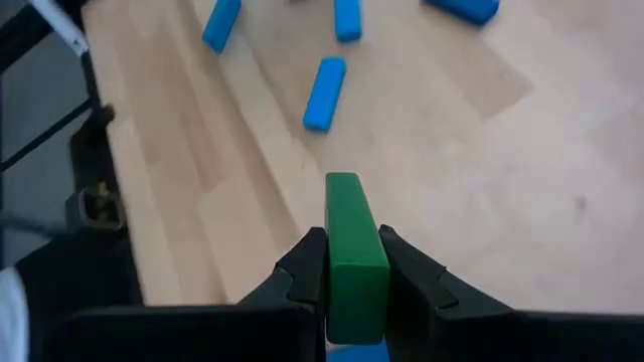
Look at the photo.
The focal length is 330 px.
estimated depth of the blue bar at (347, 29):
33.1 cm
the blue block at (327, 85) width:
2.8 cm
